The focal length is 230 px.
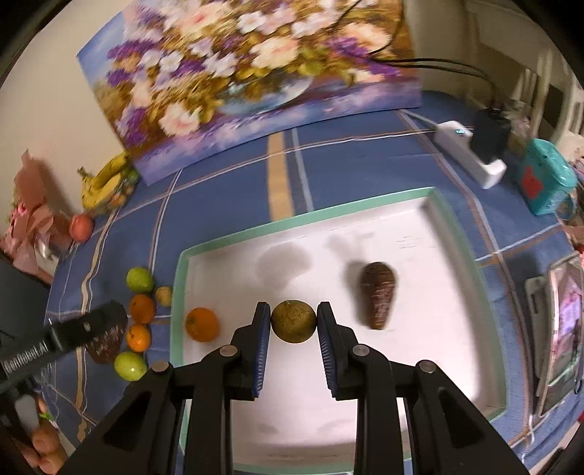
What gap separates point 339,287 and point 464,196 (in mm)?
189

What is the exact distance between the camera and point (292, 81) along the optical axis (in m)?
0.287

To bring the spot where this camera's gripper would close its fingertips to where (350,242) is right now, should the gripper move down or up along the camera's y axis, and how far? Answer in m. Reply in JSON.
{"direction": "up", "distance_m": 0.045}

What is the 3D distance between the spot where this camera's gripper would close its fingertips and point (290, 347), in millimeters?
76

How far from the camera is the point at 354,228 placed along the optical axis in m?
0.226

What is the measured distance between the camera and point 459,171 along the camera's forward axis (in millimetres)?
225

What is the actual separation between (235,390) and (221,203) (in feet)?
0.892

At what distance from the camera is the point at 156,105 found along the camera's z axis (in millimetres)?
286

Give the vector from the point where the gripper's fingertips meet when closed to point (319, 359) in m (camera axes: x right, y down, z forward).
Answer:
(0.024, 0.057, 0.046)

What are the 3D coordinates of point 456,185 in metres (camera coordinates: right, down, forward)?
(0.206, -0.082, 0.215)

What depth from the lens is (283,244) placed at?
0.239 meters

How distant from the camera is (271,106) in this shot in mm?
320

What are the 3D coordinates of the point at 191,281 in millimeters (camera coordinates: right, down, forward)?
(-116, 36, 242)

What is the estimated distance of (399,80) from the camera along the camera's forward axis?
271mm

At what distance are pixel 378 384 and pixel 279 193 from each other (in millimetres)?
247

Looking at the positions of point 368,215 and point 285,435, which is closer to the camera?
point 285,435

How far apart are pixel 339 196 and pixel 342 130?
0.148m

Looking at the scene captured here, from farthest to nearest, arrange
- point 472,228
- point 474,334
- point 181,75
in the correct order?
point 181,75 > point 472,228 > point 474,334

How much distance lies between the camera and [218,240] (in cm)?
23.2

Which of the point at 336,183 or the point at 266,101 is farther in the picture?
the point at 266,101

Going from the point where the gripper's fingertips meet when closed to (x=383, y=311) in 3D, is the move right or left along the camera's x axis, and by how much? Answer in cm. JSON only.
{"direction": "right", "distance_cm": 7.2}

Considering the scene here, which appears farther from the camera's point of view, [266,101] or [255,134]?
[255,134]

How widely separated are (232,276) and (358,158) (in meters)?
0.219

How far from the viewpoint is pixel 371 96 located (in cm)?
30.1

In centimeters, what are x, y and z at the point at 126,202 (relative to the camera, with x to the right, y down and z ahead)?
(-38.8, -11.5, 41.6)

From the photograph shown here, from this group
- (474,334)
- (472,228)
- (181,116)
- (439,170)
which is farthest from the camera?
(181,116)

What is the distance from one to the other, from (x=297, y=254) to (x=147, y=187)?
40.0cm
